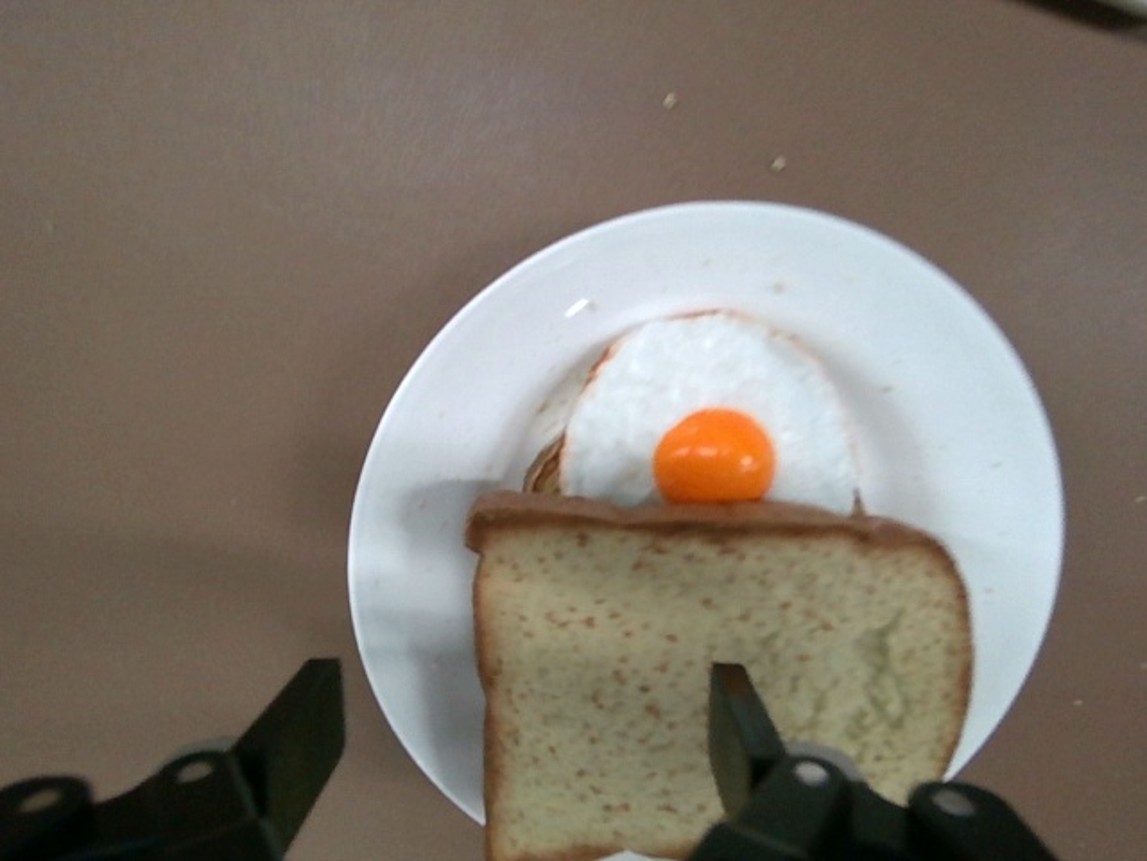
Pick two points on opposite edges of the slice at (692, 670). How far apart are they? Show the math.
Actual size ≈ 14.6 cm
Edge pixels: (480, 678), (971, 661)
Size in pixels = sqrt((971 - 480)^2 + (678 - 661)^2) = 491 px
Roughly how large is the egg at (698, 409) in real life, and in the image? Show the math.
Actual size ≈ 8.5 cm
Edge pixels: (574, 405), (845, 414)
Size in pixels = sqrt((845 - 574)^2 + (414 - 405)^2) = 271 px
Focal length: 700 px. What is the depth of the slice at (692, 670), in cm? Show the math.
Distance = focal length * actual size / size in pixels = 700 * 14.6 / 491 = 20.8 cm
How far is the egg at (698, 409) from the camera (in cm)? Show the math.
Distance = focal length * actual size / size in pixels = 700 * 8.5 / 271 = 22.0 cm
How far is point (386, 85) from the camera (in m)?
0.22
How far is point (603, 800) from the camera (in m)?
0.20
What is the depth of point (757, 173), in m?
0.23
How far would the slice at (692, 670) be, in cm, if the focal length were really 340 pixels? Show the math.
Distance = focal length * actual size / size in pixels = 340 * 14.6 / 491 = 10.1 cm
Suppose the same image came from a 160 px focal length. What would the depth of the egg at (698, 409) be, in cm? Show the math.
Distance = focal length * actual size / size in pixels = 160 * 8.5 / 271 = 5.0 cm
